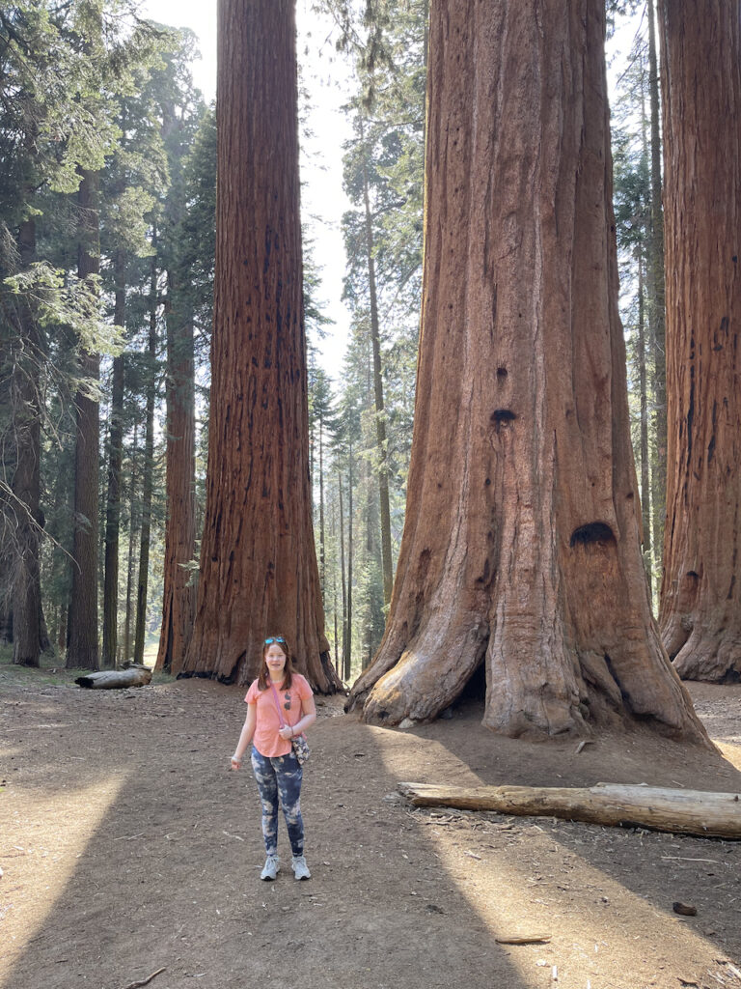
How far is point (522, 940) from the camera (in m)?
2.71
